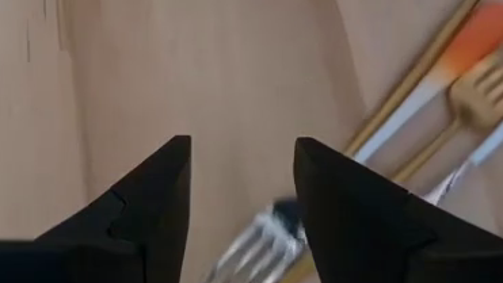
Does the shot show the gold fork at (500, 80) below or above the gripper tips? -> Above
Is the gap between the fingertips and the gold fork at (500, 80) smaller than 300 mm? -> Yes
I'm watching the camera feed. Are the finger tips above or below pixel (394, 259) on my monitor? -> Above
